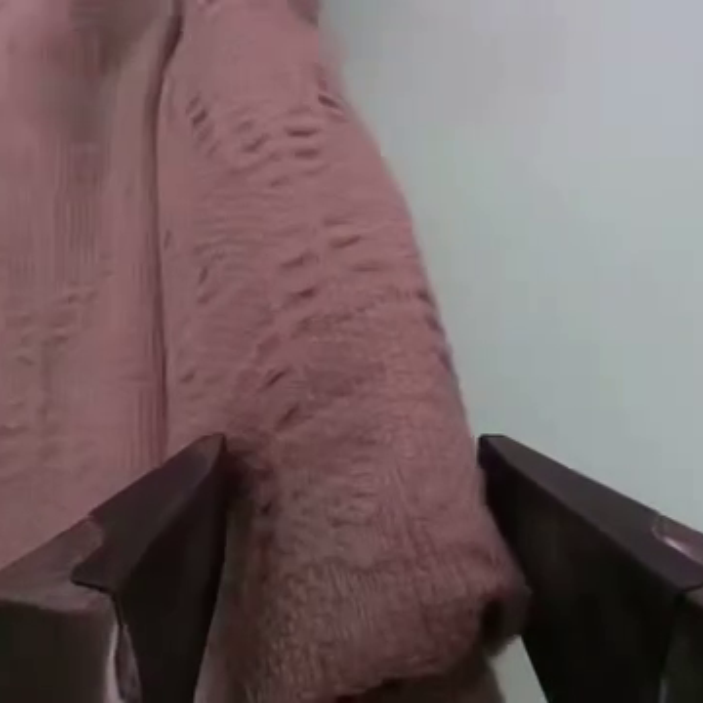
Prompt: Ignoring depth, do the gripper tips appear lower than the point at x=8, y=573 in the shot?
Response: No.

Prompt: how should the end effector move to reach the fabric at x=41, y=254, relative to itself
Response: Shift 0.080m left, 0.023m up and 0.078m forward.

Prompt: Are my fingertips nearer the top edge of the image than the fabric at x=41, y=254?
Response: No.

